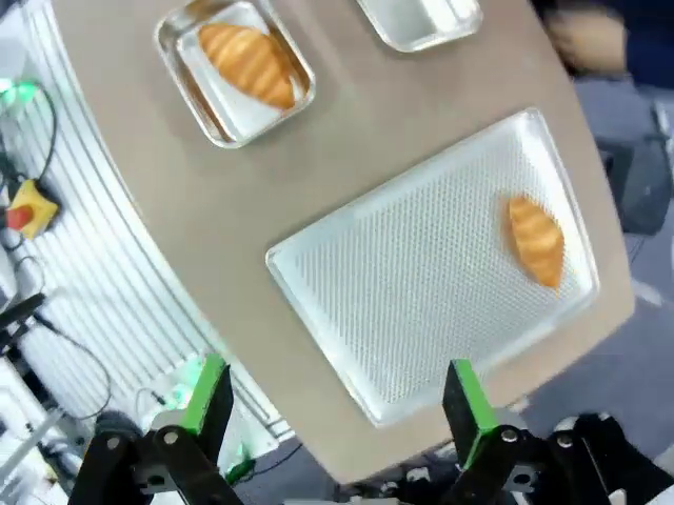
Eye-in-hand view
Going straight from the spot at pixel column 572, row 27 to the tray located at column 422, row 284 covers 45.0 cm.
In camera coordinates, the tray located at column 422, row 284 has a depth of 48.4 cm.
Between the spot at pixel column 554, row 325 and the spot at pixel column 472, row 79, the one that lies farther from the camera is the spot at pixel column 554, row 325.
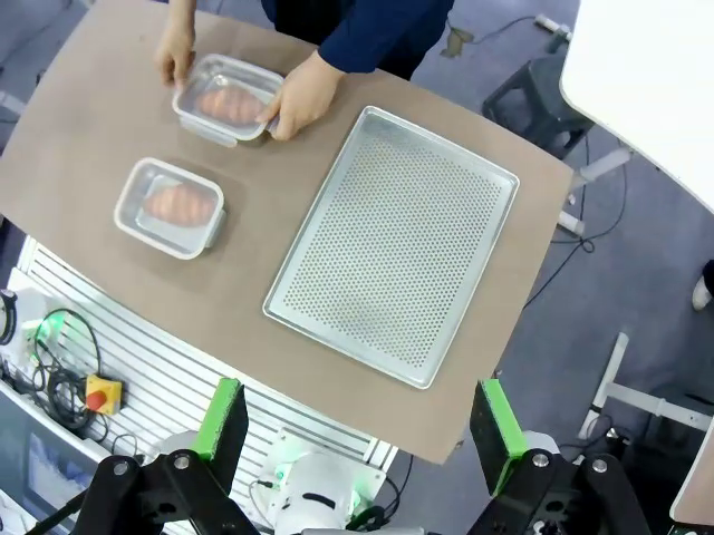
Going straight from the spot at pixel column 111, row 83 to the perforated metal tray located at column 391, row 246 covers 68.8 cm.
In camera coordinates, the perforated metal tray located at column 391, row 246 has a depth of 66.9 cm.
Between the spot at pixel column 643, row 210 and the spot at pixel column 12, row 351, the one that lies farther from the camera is the spot at pixel column 643, row 210.
